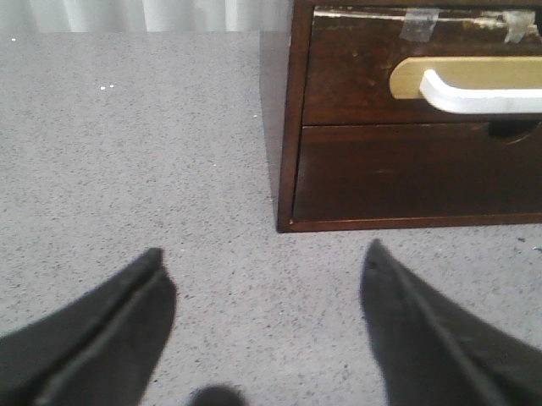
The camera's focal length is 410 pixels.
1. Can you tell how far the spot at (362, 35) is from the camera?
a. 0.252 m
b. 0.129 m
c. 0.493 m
a. 0.252 m
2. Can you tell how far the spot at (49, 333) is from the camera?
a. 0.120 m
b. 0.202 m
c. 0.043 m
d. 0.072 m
d. 0.072 m
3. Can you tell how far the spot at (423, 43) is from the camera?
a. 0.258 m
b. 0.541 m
a. 0.258 m
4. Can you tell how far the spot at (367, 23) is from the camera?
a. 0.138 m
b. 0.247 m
b. 0.247 m
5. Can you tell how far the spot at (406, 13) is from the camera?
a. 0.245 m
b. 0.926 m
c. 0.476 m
a. 0.245 m
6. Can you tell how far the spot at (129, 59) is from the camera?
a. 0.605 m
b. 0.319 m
a. 0.605 m
